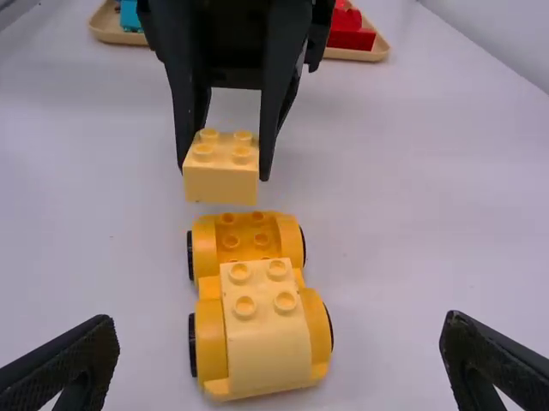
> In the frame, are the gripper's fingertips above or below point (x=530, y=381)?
Above.
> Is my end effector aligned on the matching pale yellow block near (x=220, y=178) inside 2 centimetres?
No.
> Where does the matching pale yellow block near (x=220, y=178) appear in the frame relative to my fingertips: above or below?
Above.
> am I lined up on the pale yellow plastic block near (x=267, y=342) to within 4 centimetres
Yes.
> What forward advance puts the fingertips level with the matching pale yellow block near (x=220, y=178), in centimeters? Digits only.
6
